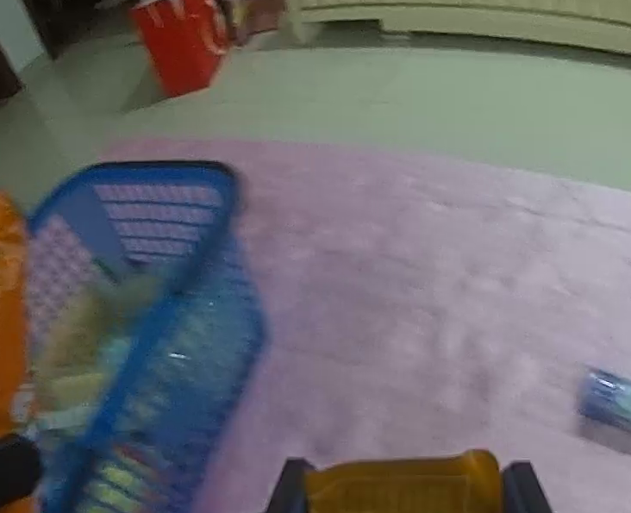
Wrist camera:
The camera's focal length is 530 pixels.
Question: How far away from the viewer does the surface at (381,498) sit?
Answer: The surface at (381,498) has a depth from the camera of 10.6 centimeters.

Question: How far away does the surface at (585,165) sit from the point where this was shot?
Answer: The surface at (585,165) lies at roughly 102.0 centimeters from the camera.

Question: camera to the surface at (351,365) distance pls
Answer: From the lens, the surface at (351,365) is about 33.9 centimeters away.

Question: Tell me the distance from the viewpoint to the surface at (165,392).
Answer: Measured from the camera, the surface at (165,392) is 25.3 centimeters away.

Question: Between the surface at (59,86) and the surface at (275,6), which is nearer the lens?
Answer: The nearer to the camera, of the surface at (275,6) and the surface at (59,86), is the surface at (275,6).

Question: If I drew a straight line from the surface at (381,498) to the surface at (572,30), how long would it be?
Answer: The surface at (572,30) lies at a distance from the surface at (381,498) of about 153.2 centimeters.

Question: What depth does the camera see the surface at (572,30) at?
Answer: The distance from the camera to the surface at (572,30) comes out to 127.6 centimeters.

Question: Taking depth into account, what's the distance between the surface at (351,365) and the surface at (165,392)?
Answer: As the crow flies, the surface at (351,365) to the surface at (165,392) is 13.2 centimeters.

